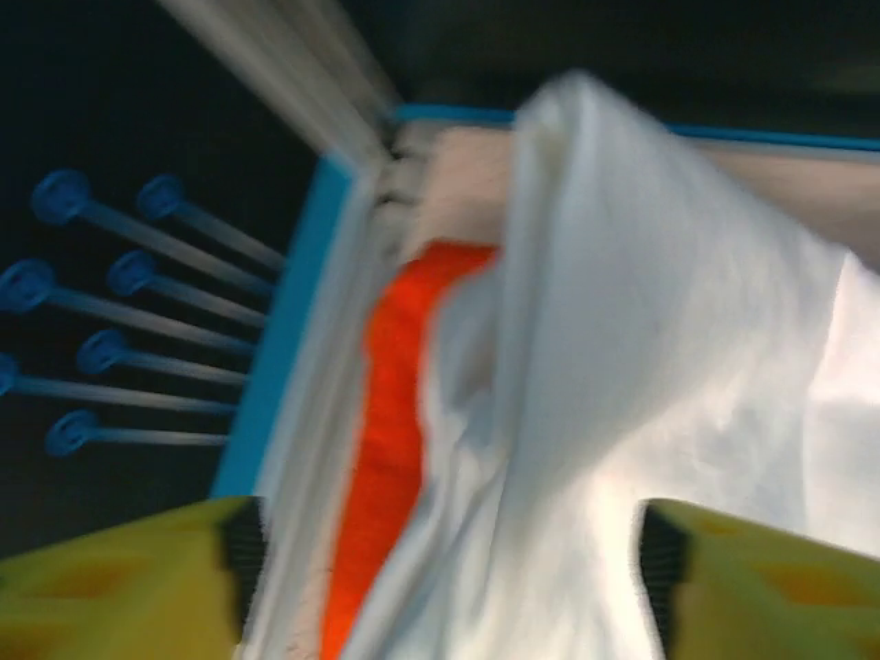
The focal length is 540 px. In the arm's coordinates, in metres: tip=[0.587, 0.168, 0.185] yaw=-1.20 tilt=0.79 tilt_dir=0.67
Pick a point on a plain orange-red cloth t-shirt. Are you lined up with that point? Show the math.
Plain orange-red cloth t-shirt: at (399, 413)
Spot straight below the gripper: (552, 499)
Gap right in the image ≈ -0.064 m
Gap up in the image ≈ 0.038 m
Image right, in the arm's axes = (cos(yaw), sin(yaw)) = (cos(-1.20), sin(-1.20)) = (0.362, -0.932)
Image up, in the arm's axes = (-sin(yaw), cos(yaw)) = (0.932, 0.362)
Move = gap right × image right + gap up × image up = -0.064 × (0.362, -0.932) + 0.038 × (0.932, 0.362) = (0.012, 0.073) m
Target = tip + move = (0.587, 0.168) + (0.012, 0.073) = (0.599, 0.241) m
Distance to move = √(0.012² + 0.073²) = 0.074 m
Lined up (within 0.02 m)? 0.074 ≥ 0.02, so no
